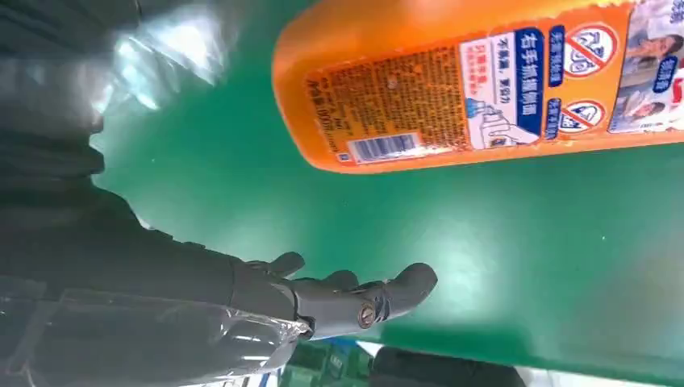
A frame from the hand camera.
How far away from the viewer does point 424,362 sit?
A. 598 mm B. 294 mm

A.

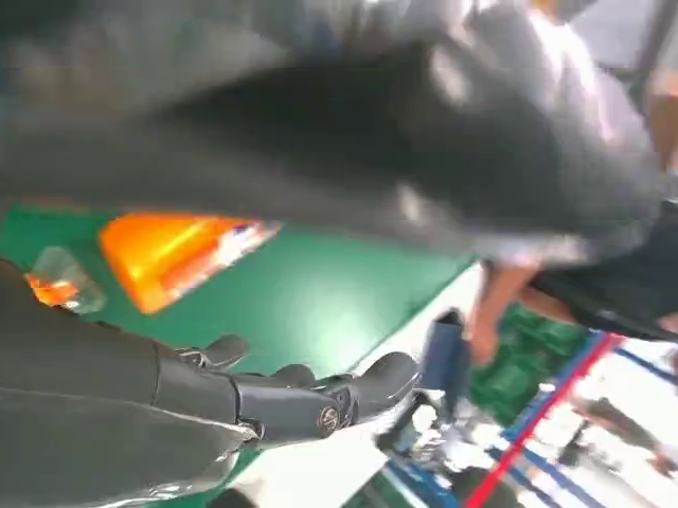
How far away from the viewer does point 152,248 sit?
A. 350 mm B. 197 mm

A.

